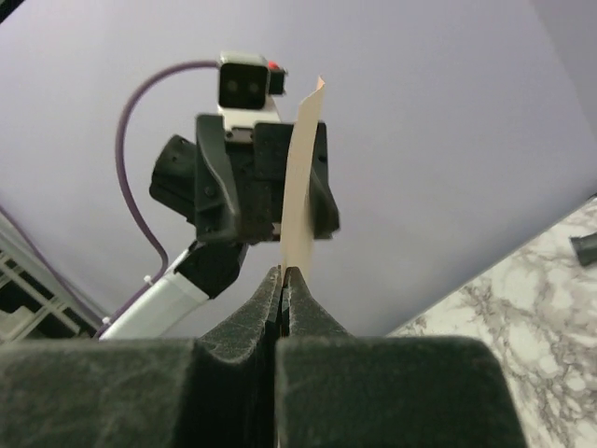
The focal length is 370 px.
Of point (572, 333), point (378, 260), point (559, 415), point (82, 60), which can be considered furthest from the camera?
point (378, 260)

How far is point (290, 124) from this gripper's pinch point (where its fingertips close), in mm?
200

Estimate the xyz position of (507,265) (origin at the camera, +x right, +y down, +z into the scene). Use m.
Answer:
(0.424, 0.080, 0.745)

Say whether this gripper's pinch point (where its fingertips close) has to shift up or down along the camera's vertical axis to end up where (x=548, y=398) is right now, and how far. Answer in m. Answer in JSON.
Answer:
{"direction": "down", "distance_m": 0.221}

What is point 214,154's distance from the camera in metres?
0.269

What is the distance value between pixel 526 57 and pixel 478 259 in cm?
41.8

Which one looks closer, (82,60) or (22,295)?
(82,60)

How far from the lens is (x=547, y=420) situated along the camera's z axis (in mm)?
489

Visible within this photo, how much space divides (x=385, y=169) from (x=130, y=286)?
23.27 inches

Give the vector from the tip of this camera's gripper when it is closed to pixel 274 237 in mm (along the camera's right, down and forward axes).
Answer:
(-17, -10, 159)

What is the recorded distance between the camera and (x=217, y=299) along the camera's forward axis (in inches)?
31.96

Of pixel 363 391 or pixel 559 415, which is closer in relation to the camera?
pixel 363 391

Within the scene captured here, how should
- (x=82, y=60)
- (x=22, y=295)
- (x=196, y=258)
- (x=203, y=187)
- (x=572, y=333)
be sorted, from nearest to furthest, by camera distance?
(x=203, y=187)
(x=196, y=258)
(x=572, y=333)
(x=82, y=60)
(x=22, y=295)

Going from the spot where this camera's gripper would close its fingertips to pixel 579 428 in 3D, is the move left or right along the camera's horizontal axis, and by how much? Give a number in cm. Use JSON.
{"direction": "right", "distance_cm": 36.0}

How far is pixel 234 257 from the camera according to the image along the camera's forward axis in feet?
1.290

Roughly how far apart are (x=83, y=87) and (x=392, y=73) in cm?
56.2

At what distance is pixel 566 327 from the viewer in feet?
1.866

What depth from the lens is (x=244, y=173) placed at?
30.5cm

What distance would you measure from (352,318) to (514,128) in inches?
20.79

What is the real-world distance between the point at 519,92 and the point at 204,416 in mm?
843

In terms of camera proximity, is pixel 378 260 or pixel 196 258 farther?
pixel 378 260

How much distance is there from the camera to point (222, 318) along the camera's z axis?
2.725 feet

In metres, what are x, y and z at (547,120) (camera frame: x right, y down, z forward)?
(0.494, -0.212, 0.726)

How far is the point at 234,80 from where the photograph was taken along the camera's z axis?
30.6 centimetres

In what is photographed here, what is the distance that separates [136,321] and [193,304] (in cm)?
8.2

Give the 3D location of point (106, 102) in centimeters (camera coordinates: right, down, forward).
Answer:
(-35.4, -22.6, 65.8)

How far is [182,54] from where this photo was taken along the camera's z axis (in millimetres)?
642
